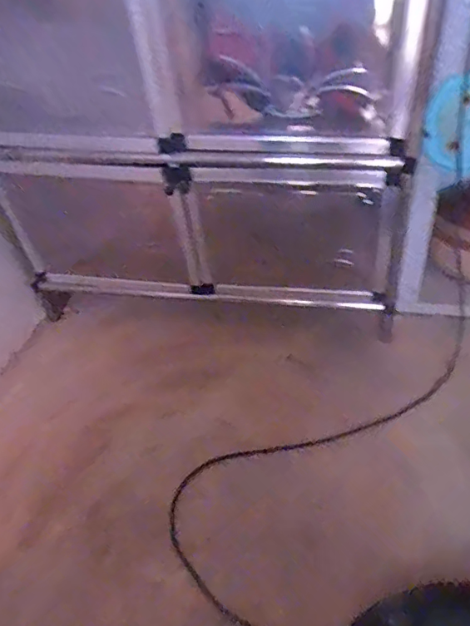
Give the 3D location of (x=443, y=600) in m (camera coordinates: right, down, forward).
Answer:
(0.268, 0.370, 0.537)

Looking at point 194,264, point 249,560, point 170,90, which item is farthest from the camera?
point 194,264

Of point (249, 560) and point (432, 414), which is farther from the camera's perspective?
point (432, 414)

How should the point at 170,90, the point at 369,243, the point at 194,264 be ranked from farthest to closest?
the point at 194,264 → the point at 369,243 → the point at 170,90

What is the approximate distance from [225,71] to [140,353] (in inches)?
21.72

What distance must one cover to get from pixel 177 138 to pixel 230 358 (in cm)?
43.6

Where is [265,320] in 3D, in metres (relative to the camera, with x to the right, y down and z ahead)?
(0.072, 0.024, 1.035)

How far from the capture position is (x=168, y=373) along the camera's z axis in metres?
1.02

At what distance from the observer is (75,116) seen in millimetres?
1080

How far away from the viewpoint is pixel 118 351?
1044 mm

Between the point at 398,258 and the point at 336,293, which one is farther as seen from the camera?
the point at 336,293

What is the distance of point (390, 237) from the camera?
0.83 meters

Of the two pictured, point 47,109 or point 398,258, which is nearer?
point 398,258

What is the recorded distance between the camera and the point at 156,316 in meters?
1.07

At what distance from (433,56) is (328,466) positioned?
62.3 centimetres

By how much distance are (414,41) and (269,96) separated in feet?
0.71

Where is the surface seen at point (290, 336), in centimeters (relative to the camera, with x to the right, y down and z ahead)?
(12.5, 5.7, 102.5)

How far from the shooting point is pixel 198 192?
860 mm

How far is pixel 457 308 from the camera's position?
0.97 m

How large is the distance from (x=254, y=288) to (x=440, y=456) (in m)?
0.47

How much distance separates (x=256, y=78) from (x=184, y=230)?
28.1 centimetres

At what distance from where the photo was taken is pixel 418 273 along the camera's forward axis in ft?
3.13

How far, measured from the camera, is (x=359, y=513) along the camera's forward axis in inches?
27.83
